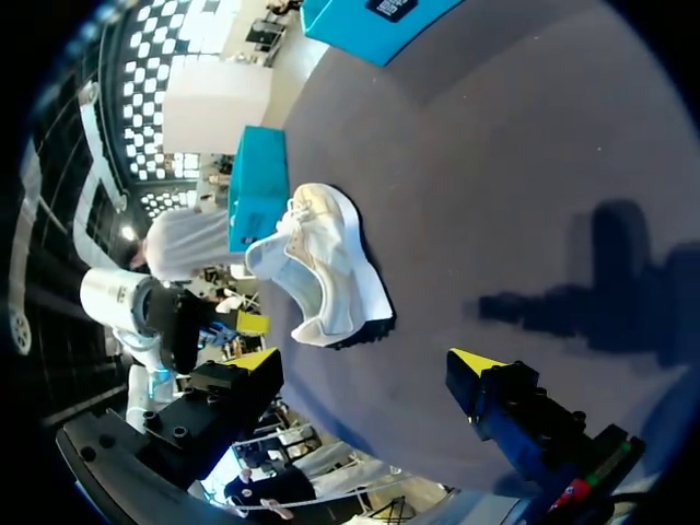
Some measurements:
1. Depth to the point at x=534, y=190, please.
approximately 14.7 cm
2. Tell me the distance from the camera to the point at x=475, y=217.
approximately 19.6 cm
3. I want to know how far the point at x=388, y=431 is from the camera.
approximately 31.2 cm
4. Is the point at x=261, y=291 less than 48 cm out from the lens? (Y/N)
N
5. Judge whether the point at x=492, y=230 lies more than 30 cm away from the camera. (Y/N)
N
